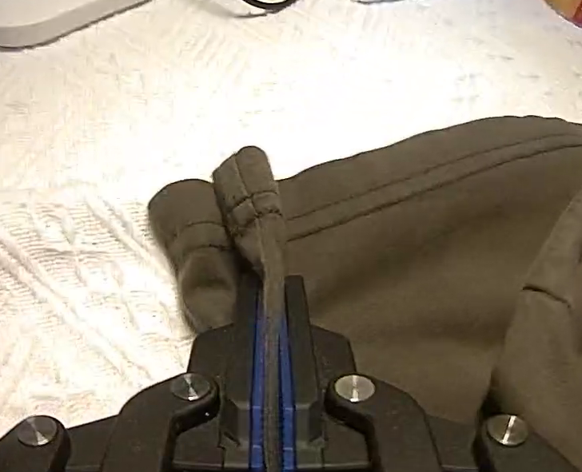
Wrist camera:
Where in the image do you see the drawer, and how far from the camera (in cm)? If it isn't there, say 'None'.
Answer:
None
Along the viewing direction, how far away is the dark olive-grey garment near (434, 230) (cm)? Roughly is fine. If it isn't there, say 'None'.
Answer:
I'd estimate 14 cm.
